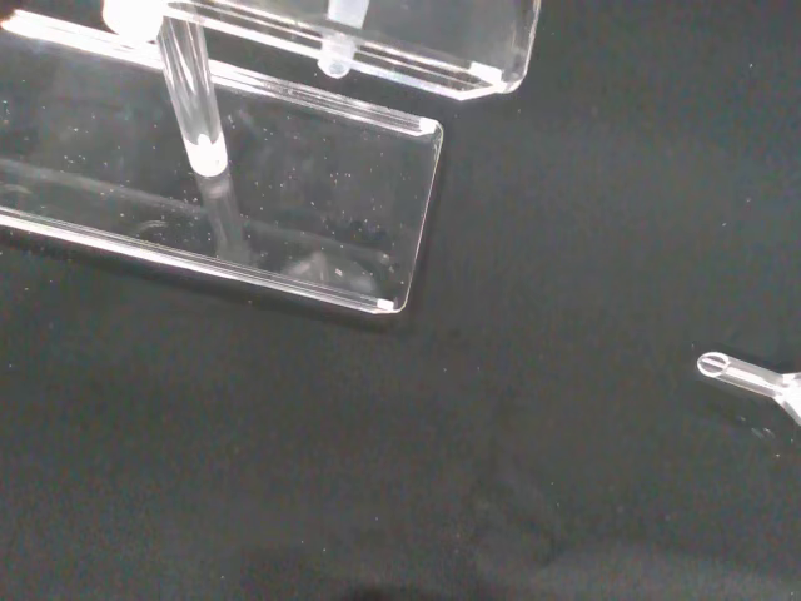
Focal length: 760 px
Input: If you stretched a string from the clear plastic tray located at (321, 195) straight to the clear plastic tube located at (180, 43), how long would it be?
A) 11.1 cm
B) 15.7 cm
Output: A
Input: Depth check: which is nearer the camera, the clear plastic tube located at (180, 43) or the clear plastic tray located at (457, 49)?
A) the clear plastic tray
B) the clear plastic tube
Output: A
